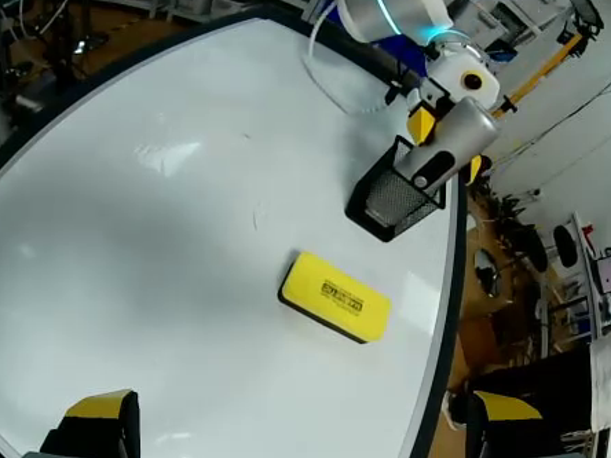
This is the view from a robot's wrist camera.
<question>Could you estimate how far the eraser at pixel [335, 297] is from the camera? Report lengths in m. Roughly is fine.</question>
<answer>0.27</answer>
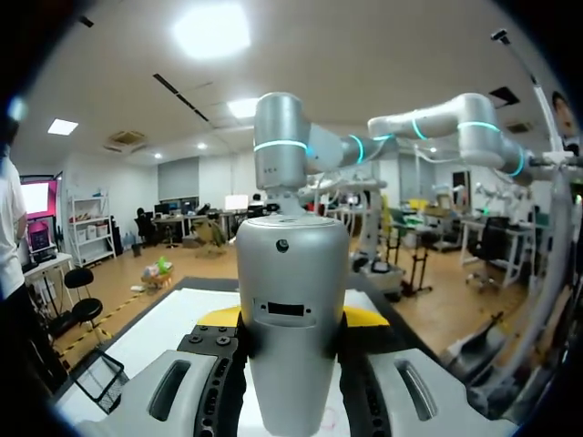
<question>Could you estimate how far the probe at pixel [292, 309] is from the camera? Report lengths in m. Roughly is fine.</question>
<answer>0.07</answer>
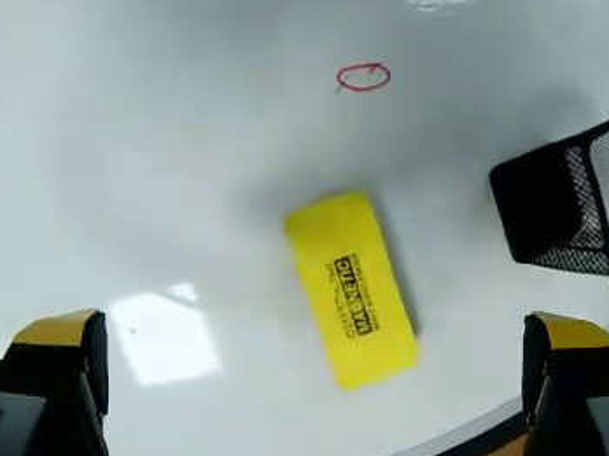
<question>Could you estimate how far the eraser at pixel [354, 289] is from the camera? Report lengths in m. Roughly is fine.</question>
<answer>0.20</answer>
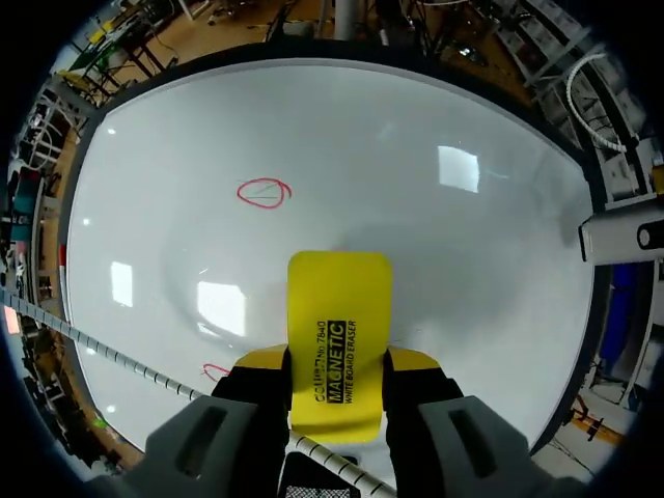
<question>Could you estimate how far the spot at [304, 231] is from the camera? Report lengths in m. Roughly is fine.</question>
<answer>0.15</answer>
